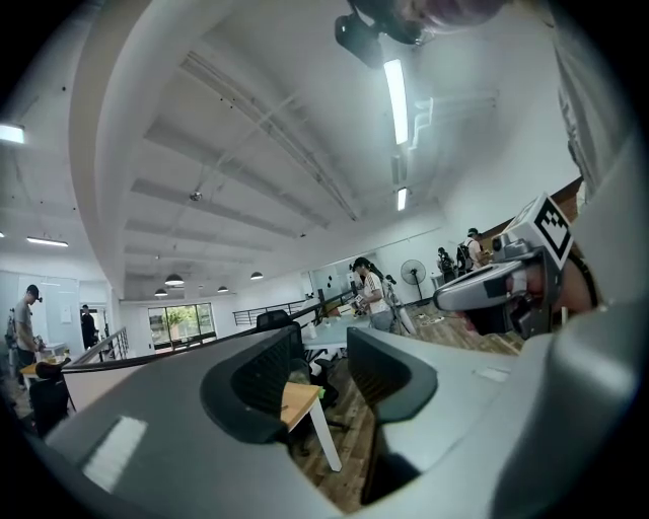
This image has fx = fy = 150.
Operator: Estimate depth: the surface at <197, 198>. Tell me briefly.
Robot: 1.80 m.
Operator: Estimate depth: the surface at <273, 326>. Tell me briefly.
Robot: 1.41 m.
Operator: Estimate depth: the surface at <213, 137>. Tell me briefly.
Robot: 1.66 m.
Operator: Estimate depth: the surface at <193, 209>. Tell me briefly.
Robot: 3.01 m.
Operator: Estimate depth: the surface at <444, 188>. Tell me briefly.
Robot: 3.73 m.
